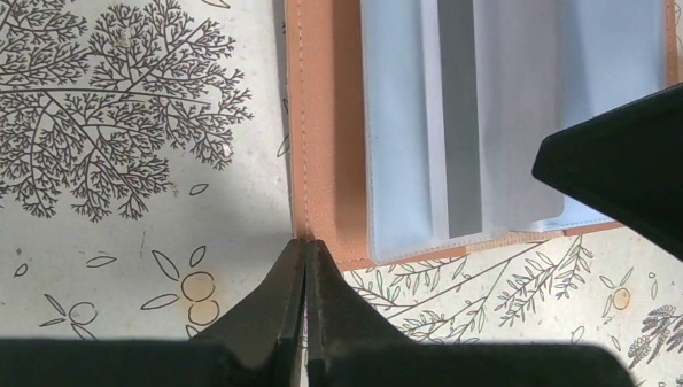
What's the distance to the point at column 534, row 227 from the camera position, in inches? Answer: The depth is 6.6 inches.
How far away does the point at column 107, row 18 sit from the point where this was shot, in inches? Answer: The point at column 107, row 18 sits about 5.0 inches away.
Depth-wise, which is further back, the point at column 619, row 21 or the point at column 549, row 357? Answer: The point at column 619, row 21, by depth.
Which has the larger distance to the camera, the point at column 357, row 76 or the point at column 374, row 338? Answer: I think the point at column 357, row 76.
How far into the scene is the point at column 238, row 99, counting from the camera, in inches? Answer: The depth is 5.6 inches.
